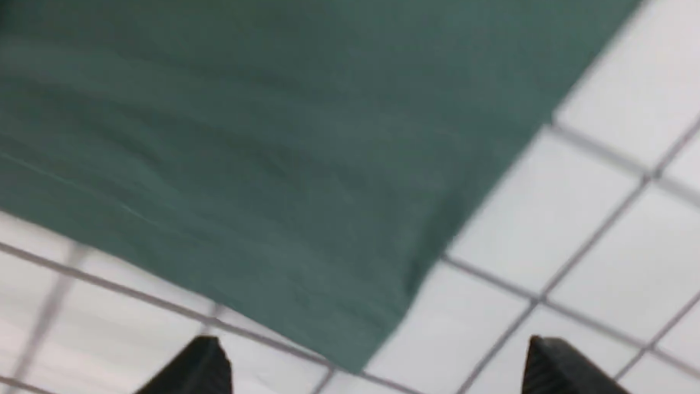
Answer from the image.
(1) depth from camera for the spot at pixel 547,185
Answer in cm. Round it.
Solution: 18
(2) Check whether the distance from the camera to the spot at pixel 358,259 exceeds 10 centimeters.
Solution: yes
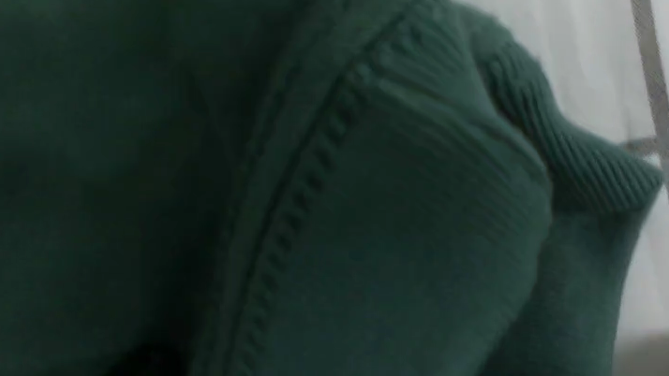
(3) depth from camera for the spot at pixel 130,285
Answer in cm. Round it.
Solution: 12
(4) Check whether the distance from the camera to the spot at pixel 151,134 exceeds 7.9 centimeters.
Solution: yes
